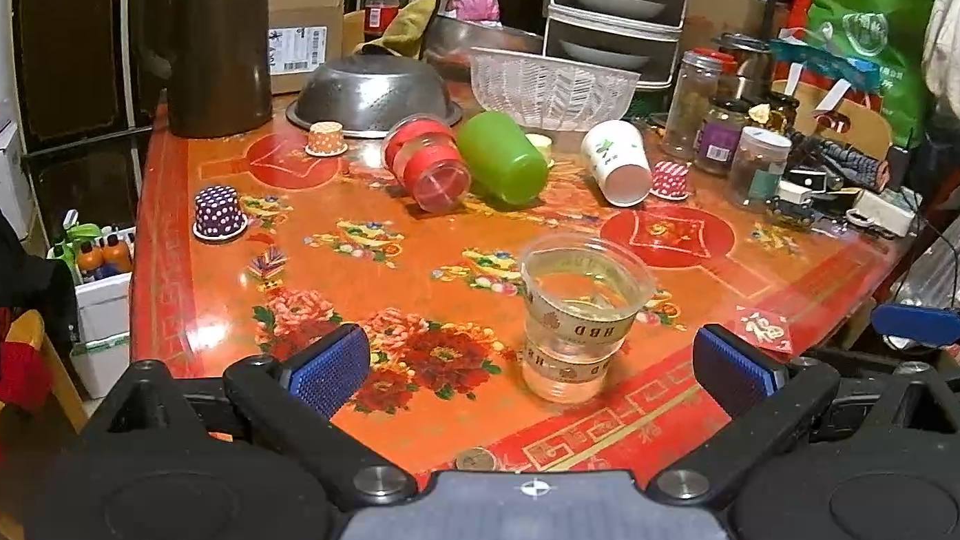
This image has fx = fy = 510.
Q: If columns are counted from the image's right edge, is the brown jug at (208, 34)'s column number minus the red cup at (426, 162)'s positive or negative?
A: Positive.
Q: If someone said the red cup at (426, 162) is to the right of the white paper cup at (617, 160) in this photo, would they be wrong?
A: Yes.
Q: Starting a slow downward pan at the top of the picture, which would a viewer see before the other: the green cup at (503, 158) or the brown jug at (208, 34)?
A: The brown jug.
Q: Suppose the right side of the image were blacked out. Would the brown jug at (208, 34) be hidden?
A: No.
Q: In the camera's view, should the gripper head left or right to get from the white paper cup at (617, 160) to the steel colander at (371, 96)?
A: Left.
